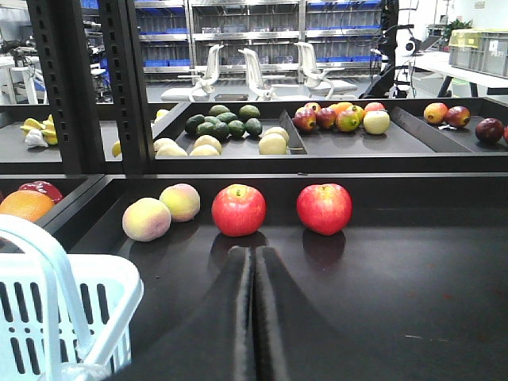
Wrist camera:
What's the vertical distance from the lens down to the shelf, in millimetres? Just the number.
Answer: 367
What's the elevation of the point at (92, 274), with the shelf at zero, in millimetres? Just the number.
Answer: 146
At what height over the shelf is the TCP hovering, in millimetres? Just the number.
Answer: 293
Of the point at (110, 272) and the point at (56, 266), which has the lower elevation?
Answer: point at (110, 272)
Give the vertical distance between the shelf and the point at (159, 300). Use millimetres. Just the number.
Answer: 0
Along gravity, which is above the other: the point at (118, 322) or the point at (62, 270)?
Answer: point at (62, 270)
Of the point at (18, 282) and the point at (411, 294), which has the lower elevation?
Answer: point at (411, 294)
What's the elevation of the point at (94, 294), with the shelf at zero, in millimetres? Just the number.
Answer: 126
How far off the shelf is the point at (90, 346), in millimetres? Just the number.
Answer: 165
